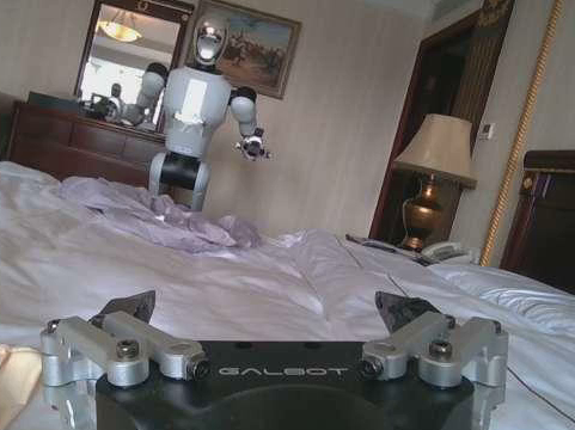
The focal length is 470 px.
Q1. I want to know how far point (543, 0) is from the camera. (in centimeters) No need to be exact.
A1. 234 cm

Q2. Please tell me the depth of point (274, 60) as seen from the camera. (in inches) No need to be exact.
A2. 140 in

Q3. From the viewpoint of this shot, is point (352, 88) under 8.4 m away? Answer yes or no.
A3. yes

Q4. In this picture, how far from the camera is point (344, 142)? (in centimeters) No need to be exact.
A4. 374 cm

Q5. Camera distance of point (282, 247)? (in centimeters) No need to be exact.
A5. 171 cm

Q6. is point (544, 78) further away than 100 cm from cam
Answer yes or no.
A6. yes

